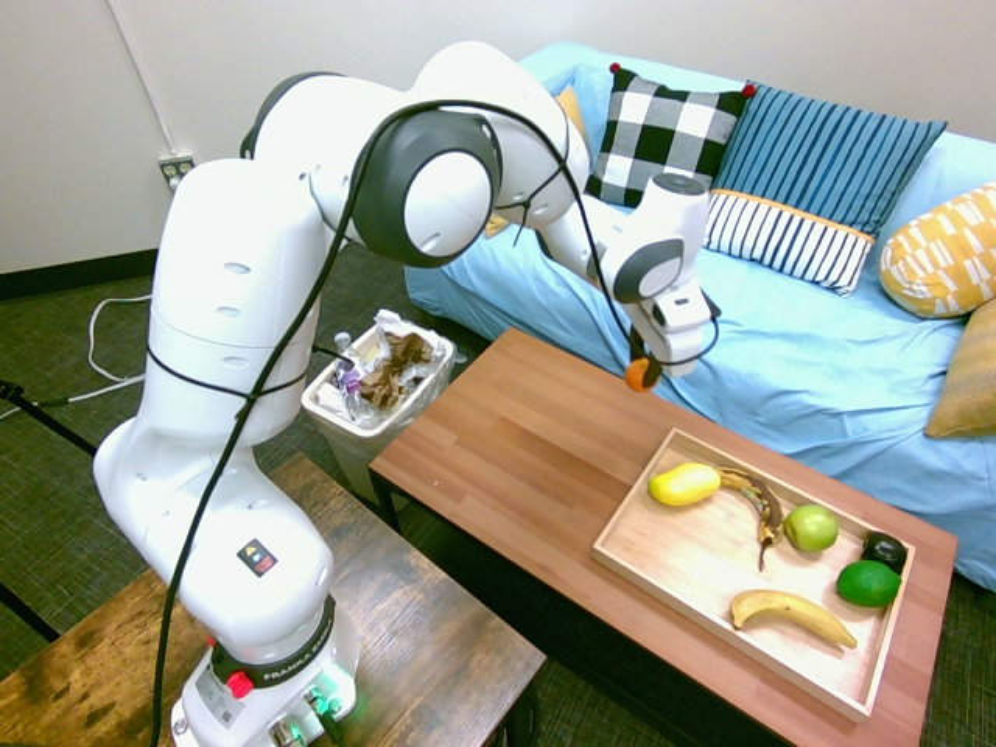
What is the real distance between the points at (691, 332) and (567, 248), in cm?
21.2
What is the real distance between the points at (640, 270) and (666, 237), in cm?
5.8
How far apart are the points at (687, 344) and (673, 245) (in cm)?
15.9
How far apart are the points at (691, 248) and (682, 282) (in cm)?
5.7
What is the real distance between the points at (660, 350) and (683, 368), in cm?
4.5
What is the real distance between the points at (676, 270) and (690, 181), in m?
0.115
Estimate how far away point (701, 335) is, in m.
0.864
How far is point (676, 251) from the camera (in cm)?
76.9
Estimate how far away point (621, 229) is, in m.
0.773
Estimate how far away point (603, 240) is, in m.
0.776
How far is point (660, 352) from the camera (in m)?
0.918
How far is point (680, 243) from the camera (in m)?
0.777
